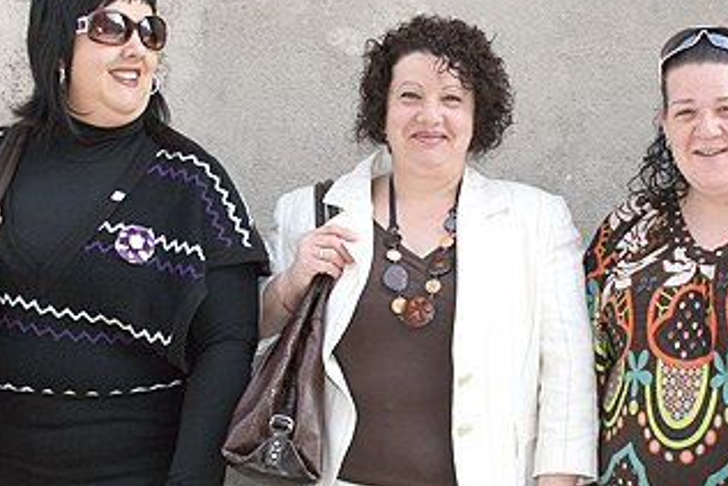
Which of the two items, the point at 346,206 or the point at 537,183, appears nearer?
the point at 346,206

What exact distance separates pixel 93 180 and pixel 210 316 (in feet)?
1.39

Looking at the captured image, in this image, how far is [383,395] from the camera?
2578 mm

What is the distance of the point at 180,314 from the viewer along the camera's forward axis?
2.59 m

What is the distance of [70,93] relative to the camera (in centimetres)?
271

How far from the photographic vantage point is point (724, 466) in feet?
7.55

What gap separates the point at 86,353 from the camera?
2.56 m

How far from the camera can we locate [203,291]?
259 centimetres

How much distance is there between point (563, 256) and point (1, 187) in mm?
1349

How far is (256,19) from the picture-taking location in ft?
11.7

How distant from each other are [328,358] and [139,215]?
1.82ft

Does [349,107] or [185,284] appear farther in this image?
[349,107]

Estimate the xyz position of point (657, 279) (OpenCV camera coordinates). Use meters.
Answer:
(0.67, 0.08, 2.46)

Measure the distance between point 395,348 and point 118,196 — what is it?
2.43 ft

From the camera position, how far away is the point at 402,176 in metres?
2.78

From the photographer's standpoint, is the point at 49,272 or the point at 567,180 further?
the point at 567,180

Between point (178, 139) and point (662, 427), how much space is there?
1.38 m

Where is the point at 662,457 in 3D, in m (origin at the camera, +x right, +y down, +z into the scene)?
(0.66, 0.48, 2.36)

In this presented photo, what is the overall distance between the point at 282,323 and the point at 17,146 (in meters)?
0.77

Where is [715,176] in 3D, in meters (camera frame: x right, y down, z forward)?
(0.79, -0.15, 2.39)

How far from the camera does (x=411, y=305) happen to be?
2.59 m
